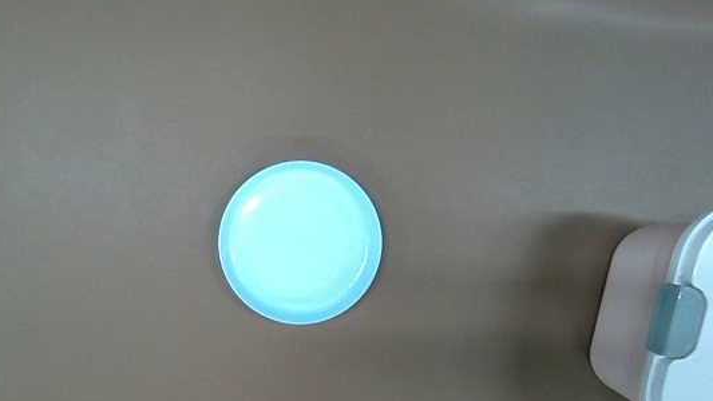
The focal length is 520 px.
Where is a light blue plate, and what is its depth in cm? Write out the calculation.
Pixel: (301, 241)
Edges: (218, 242), (383, 242)
Size in the image = 383 - 218 = 165 px
Real size: about 18.8 cm
Distance from the camera = focal length * real size / size in the image = 520 * 18.8 / 165 = 59.2 cm
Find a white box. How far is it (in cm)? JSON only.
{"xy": [673, 348], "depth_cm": 45.7}
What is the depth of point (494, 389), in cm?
62.5
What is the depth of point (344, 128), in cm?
59.4
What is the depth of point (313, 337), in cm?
61.9
